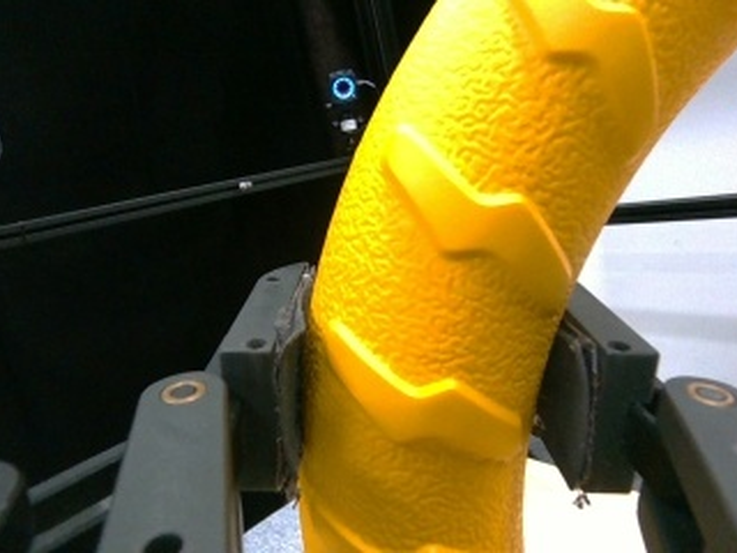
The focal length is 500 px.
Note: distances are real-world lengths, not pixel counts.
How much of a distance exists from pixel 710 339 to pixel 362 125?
4.065 feet

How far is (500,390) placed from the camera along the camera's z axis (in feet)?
0.237

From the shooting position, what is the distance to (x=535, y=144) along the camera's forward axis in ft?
0.198

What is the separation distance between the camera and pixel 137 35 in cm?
104.7

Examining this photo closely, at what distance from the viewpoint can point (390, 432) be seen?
7.3 centimetres

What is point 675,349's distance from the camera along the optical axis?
1.601 metres

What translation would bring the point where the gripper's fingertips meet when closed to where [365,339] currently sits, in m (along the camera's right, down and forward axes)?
(-0.010, 0.001, -0.040)

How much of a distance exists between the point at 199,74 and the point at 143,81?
0.426 feet

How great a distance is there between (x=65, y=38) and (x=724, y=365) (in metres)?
1.908

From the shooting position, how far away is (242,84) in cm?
121.7

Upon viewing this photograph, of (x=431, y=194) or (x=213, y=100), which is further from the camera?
(x=213, y=100)

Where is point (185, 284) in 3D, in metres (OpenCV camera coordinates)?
(-0.422, 0.019, 1.153)

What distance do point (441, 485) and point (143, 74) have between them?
119.5 centimetres

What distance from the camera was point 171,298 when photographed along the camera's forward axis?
1.137 m

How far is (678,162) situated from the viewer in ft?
4.581

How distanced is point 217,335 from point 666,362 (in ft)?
4.660

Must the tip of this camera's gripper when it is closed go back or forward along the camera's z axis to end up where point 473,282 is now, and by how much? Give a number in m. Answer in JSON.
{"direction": "back", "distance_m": 0.047}

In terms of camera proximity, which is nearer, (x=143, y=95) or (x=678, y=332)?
(x=143, y=95)

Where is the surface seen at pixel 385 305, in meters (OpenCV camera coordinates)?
(0.002, 0.004, 0.069)

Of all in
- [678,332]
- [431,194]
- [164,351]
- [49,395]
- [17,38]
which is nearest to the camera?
[431,194]

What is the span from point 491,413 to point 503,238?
27mm

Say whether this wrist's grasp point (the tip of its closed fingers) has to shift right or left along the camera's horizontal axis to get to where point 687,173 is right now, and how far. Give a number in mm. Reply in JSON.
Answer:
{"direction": "right", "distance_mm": 886}

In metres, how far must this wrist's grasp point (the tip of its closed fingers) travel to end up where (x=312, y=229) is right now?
1.276

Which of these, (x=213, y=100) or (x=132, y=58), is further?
(x=213, y=100)

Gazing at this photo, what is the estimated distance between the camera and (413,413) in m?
0.071

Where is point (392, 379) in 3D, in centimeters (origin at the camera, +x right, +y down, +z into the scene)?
(0.3, 1.4, 7.1)

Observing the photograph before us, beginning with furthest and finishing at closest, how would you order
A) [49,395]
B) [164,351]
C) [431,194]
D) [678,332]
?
[678,332]
[164,351]
[49,395]
[431,194]
